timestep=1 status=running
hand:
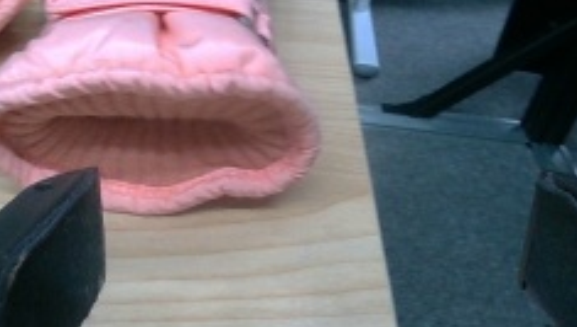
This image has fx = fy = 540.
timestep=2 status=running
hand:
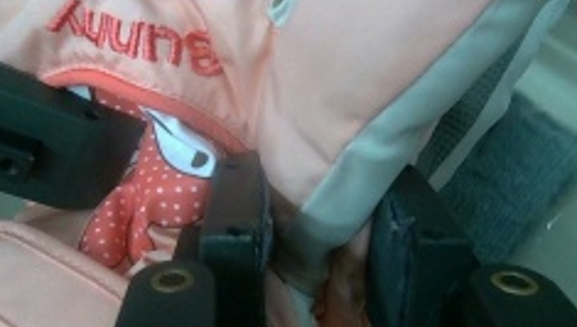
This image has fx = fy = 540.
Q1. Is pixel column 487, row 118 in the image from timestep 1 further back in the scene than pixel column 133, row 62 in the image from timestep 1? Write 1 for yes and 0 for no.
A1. 1

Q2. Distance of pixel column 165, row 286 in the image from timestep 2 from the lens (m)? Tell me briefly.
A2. Somewhere near 0.064 metres.

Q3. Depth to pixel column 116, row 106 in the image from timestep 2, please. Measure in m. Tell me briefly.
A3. Somewhere near 0.088 metres.

